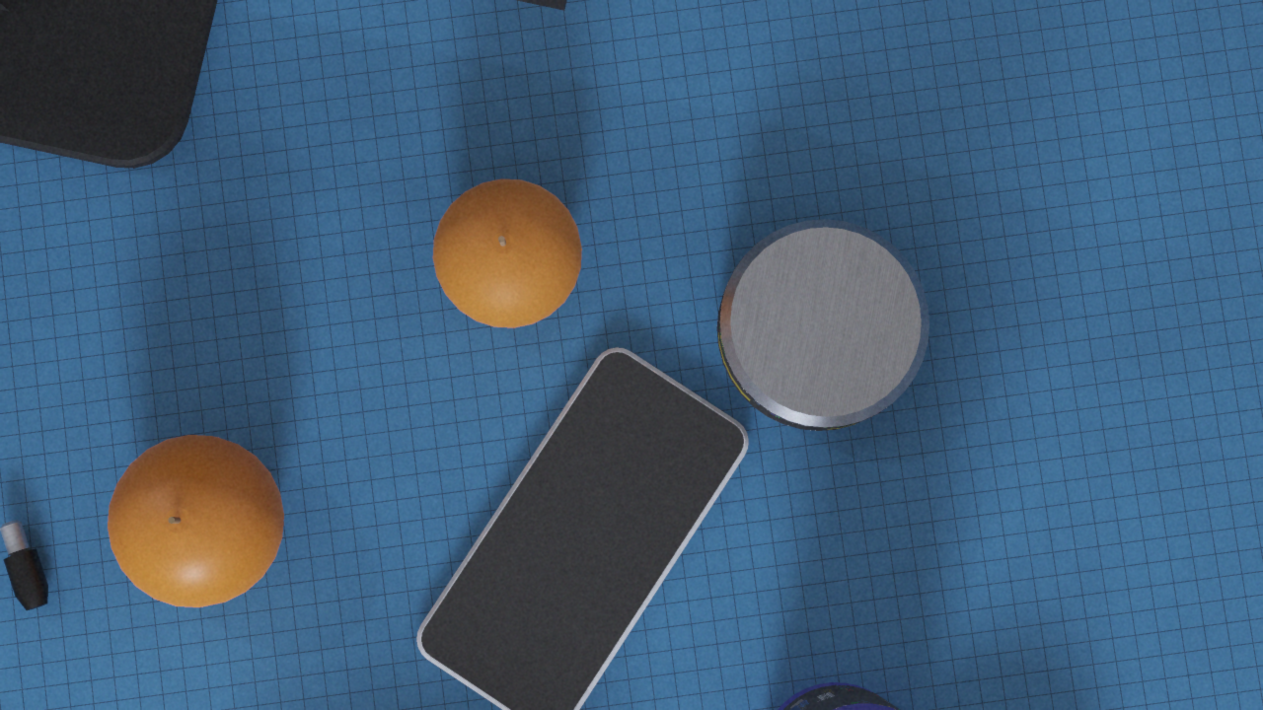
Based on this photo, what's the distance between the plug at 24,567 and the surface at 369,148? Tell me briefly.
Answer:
I get 225 mm.
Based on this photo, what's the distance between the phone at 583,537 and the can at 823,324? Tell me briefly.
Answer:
I get 132 mm.
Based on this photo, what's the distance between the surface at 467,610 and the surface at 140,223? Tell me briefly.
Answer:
I get 215 mm.
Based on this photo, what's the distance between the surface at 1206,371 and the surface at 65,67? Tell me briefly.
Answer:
I get 498 mm.
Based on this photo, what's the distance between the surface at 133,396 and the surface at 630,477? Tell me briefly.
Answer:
I get 212 mm.
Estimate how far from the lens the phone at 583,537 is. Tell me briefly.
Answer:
Depth: 782 mm.
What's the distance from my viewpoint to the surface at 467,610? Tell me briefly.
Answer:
It's 779 mm away.
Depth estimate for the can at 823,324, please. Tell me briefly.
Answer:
764 mm from the camera.
